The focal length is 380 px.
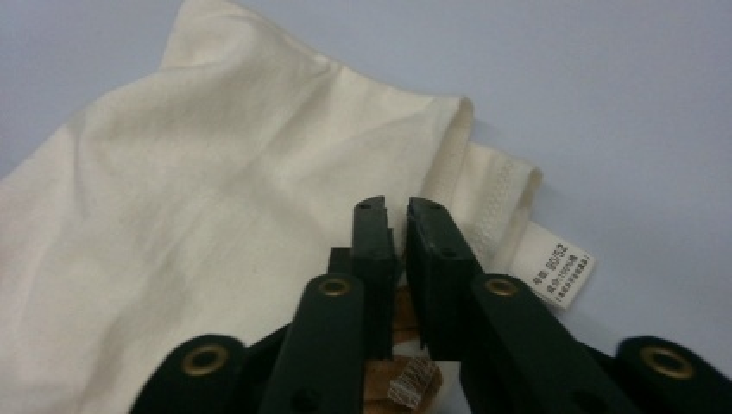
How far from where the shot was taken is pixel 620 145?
128 mm

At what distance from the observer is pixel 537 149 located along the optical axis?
0.13 meters

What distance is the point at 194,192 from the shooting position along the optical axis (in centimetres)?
11.8

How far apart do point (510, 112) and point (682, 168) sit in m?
0.06

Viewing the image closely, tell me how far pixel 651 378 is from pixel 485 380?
2.3cm

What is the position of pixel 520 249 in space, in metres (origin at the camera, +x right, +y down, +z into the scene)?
(0.048, 0.013, 0.116)

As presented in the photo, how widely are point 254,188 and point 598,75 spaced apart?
0.437 ft

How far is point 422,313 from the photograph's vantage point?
0.255ft

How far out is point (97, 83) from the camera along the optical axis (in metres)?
0.17

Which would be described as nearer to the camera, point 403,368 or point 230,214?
point 403,368

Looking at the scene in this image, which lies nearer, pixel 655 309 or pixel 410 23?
pixel 655 309

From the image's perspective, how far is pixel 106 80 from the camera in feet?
0.56

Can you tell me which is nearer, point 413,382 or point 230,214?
point 413,382

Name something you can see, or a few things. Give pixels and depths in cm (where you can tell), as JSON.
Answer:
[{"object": "bag", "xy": [216, 173], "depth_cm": 12.2}, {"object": "tan strap", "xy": [401, 306]}, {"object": "white sewn label", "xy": [553, 273], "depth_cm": 11.2}]

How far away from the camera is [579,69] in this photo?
144 millimetres

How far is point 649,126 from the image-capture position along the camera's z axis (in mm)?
130

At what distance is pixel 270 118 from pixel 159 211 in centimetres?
4.7

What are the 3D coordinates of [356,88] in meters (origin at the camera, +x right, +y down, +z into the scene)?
(-0.003, -0.043, 0.136)
